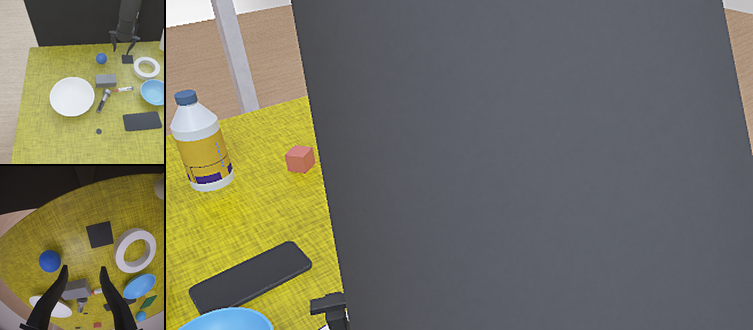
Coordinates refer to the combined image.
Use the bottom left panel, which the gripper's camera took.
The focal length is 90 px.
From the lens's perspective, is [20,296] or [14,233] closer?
[14,233]

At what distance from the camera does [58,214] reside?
18.2 centimetres

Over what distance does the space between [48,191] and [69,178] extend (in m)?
0.181

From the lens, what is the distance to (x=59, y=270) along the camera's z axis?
24.8 cm

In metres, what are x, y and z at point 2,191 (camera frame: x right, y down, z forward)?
(-0.304, -0.216, 0.208)

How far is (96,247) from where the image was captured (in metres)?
0.208

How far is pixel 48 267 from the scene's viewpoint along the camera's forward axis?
0.588 ft

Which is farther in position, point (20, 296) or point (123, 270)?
point (20, 296)

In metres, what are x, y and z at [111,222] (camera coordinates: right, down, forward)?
(0.062, -0.055, 0.183)

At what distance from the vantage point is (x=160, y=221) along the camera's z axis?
16.9cm

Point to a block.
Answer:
(77, 289)

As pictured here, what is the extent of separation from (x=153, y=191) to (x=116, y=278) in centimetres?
26.3

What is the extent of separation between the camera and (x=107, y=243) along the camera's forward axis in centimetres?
20.2

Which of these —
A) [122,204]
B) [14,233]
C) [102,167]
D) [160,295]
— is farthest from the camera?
[102,167]

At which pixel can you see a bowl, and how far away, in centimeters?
[139, 286], 26.3 centimeters

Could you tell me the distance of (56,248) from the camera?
0.218m

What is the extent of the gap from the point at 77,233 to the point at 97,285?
173 mm

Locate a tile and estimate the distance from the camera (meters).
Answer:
(100, 234), 0.194 meters

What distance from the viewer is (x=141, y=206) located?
16.1cm

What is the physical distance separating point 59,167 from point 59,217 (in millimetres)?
289

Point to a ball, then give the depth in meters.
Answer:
(50, 261), 0.178 meters

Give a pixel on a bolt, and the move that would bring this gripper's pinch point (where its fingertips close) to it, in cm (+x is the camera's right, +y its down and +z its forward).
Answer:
[82,303], offset (-0.3, 14.0, 11.7)
